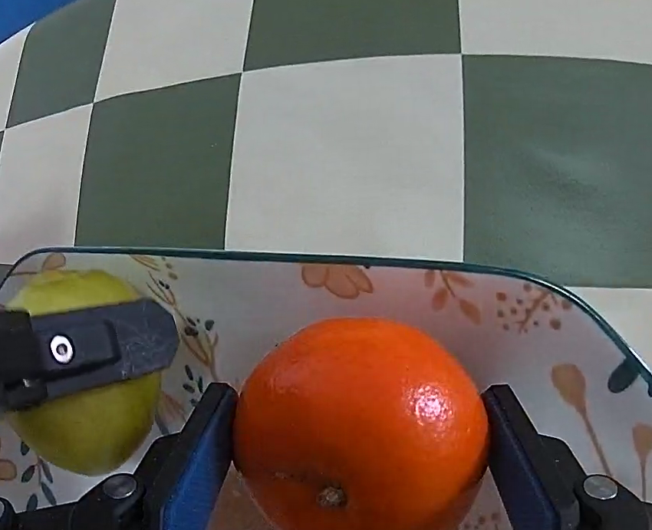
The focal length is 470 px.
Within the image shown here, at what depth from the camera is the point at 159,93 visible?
17.8 cm

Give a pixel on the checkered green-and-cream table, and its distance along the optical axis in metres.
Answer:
[514,133], 0.134 metres

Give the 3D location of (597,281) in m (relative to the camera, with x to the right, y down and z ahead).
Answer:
(0.081, 0.005, 0.124)

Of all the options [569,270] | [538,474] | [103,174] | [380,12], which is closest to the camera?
[538,474]

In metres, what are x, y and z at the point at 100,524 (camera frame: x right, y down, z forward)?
(-0.038, 0.042, 0.063)

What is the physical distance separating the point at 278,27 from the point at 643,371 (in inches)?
6.51

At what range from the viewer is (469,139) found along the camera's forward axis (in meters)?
0.14

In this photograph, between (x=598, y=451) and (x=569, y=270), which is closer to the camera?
(x=598, y=451)

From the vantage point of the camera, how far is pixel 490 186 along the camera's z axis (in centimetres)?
13.6

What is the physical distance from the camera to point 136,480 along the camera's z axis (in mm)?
74

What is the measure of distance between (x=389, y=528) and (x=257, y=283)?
7.3 cm

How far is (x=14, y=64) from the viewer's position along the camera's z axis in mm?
221

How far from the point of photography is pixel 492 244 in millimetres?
135

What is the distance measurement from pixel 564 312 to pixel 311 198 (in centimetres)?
8.7

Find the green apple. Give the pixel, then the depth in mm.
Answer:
(83,428), 107 mm

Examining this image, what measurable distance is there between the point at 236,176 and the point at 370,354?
0.10 metres

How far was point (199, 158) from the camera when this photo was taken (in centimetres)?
16.9

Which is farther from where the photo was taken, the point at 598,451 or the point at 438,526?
the point at 598,451

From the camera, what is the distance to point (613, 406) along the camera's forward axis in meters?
0.10
